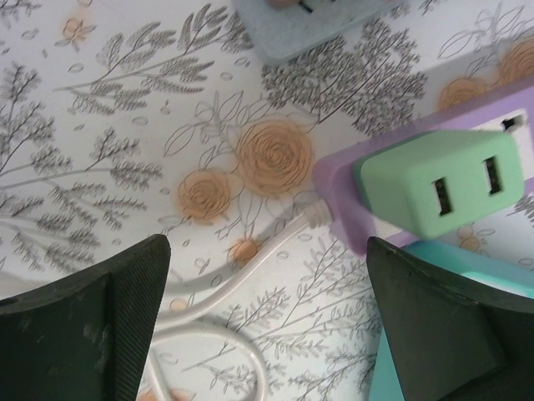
The light green plug doesn't move. Which way, right or left, does the purple power strip need to travel in the image to reach it?
[A] left
[B] right
-> B
Would carrying the purple power strip to the light green plug move it farther from the camera or closer to the camera?
[A] farther
[B] closer
-> B
